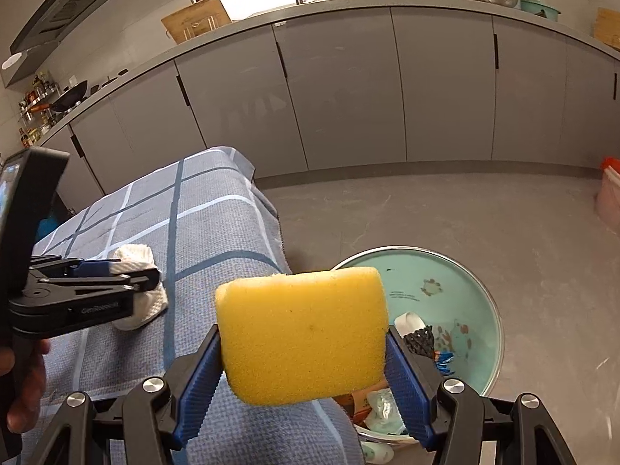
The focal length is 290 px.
**With the gripper opened to 3 centimeters, will the yellow sponge fit between the fingers?**
No

**Depth of the green basin from the viewer? [cm] Leave out the unit.**
27.0

**what depth is the yellow sponge at
[cm] Leave out the unit.**
10.2

